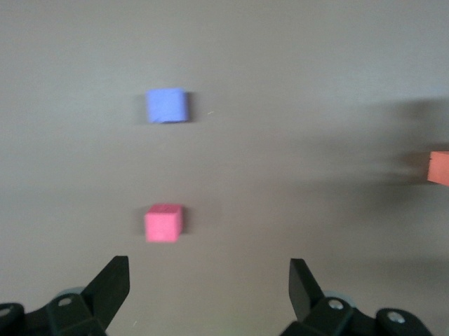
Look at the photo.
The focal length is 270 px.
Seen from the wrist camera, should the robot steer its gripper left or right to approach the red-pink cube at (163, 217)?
left
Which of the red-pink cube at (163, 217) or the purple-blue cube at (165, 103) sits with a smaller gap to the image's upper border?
the purple-blue cube
